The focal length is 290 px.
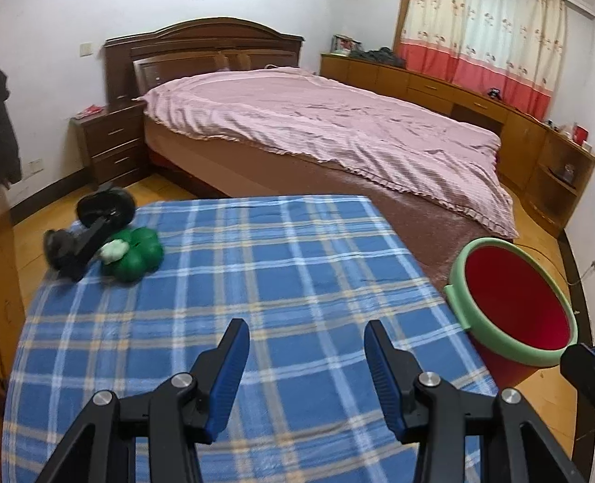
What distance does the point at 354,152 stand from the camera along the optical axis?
36.02 inches

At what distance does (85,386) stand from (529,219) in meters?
2.759

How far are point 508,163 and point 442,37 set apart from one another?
62.12 inches

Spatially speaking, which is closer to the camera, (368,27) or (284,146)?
(284,146)

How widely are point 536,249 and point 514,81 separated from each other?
78.88 inches

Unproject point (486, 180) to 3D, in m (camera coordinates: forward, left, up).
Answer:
(0.775, -0.618, 0.211)

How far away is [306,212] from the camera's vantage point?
0.474 meters

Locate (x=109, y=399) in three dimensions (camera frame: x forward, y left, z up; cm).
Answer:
(6.1, 5.6, -4.5)

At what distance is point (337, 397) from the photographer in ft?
0.767

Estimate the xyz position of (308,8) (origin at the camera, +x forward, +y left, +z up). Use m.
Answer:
(2.421, -0.084, 2.660)

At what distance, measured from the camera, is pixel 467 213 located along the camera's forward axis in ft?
2.358

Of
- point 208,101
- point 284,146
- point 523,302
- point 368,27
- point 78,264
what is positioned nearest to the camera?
point 78,264

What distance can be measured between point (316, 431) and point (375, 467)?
0.208 feet

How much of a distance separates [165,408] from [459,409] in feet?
0.263

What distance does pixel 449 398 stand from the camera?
0.063m

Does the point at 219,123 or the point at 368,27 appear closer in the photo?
the point at 219,123

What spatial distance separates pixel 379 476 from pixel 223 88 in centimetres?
196.8

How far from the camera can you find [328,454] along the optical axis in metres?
0.189

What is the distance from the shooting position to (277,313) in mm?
308

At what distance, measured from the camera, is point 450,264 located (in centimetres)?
77.7

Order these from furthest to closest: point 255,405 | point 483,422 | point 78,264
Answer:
point 78,264 → point 255,405 → point 483,422

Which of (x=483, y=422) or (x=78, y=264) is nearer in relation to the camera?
(x=483, y=422)

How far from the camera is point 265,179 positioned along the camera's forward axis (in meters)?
1.095
